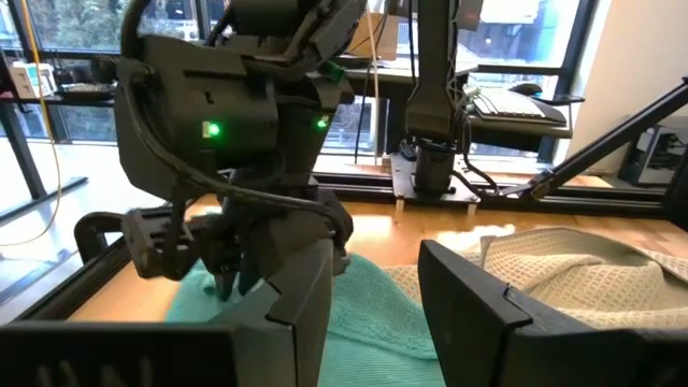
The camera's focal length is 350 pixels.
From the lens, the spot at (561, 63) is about 9.6 ft away.
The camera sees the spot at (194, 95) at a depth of 0.5 ft.
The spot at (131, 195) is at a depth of 8.1 ft.
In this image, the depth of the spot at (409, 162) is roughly 2.1 ft.
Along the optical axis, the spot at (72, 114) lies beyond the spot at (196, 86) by 10.0 ft.
